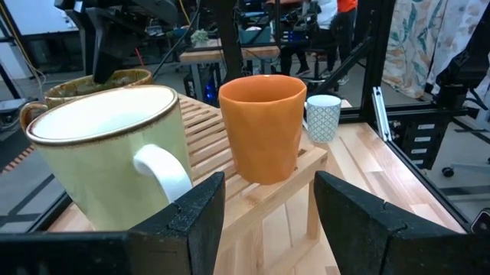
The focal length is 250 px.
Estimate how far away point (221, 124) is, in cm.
42.5
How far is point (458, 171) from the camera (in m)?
1.886
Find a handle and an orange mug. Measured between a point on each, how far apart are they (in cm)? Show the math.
Handle: pixel (155, 163), depth ~ 13.6 cm
Orange mug: pixel (271, 159), depth ~ 25.1 cm
Difference in the image plane ~ 7.5 cm
Depth difference = 25.1 - 13.6 = 11.5 cm
Total distance = sqrt(difference in the image plane**2 + depth difference**2) = sqrt(7.5**2 + 11.5**2) = 13.7 cm
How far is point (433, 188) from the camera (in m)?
0.476
